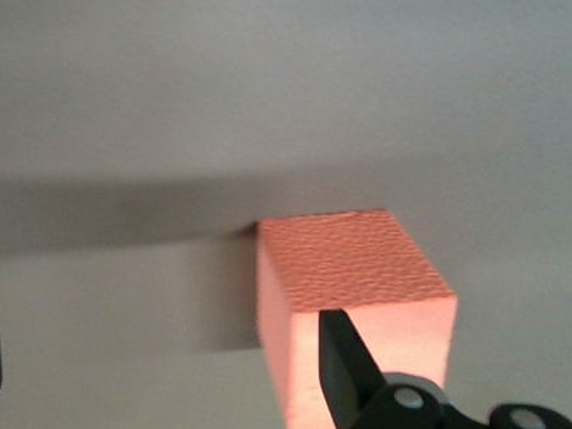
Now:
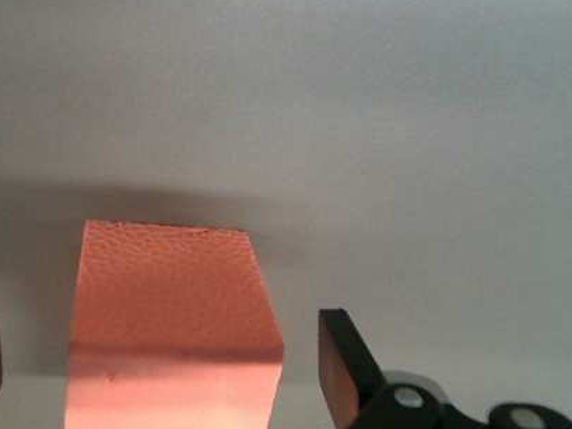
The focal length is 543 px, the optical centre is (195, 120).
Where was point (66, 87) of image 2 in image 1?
[236, 117]
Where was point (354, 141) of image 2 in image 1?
[471, 123]
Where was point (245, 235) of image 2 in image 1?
[388, 212]
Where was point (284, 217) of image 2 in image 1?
[417, 194]
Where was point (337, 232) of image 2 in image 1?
[463, 200]
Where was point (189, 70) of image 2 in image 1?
[332, 88]
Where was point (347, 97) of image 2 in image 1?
[462, 88]
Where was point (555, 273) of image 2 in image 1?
out of view
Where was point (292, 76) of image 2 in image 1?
[416, 78]
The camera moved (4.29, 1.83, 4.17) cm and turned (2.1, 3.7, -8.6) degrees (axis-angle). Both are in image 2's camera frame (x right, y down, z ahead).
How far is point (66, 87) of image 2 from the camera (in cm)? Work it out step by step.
Match in image 1: (236, 117)
Lens distortion: small
Without the rotation = (236, 117) rotated by (-2.1, -3.7, 8.6) degrees = (199, 140)
Disparity in x = 199 - 66 = 133 px
Pixels from centre = 199 - 195 = 4 px
Depth = (focal length * move right - pixels from centre * move ahead) / disparity = (543 * 4.29 - 4 * 4.17) / 133 = (2329.47 - 16.68) / 133 = 2312.79 / 133 = 17.4 cm
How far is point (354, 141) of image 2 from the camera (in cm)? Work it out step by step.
Match in image 1: (471, 123)
Lens distortion: small
Without the rotation = (471, 123) rotated by (-2.1, -3.7, 8.6) degrees = (424, 180)
Disparity in x = 424 - 354 = 70 px
Pixels from centre = 424 - 195 = 229 px
Depth = (focal length * move right - pixels from centre * move ahead) / disparity = (543 * 4.29 - 229 * 4.17) / 70 = (2329.47 - 954.93) / 70 = 1374.54 / 70 = 19.6 cm
